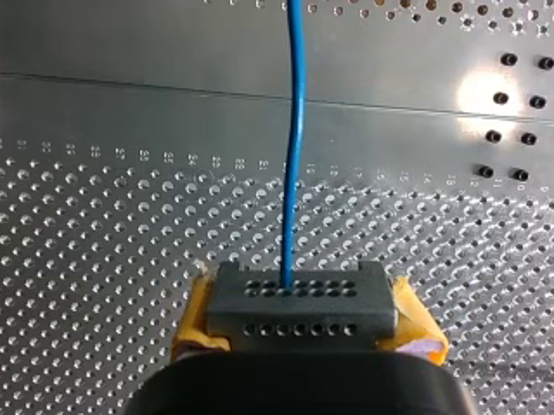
Looking through the camera, the point at (421,134) is about 43.0 centimetres away.
The image puts the point at (452,255) at a depth of 46.0 centimetres.
Of the point at (456,372) and the point at (376,116), nearest the camera position is the point at (376,116).
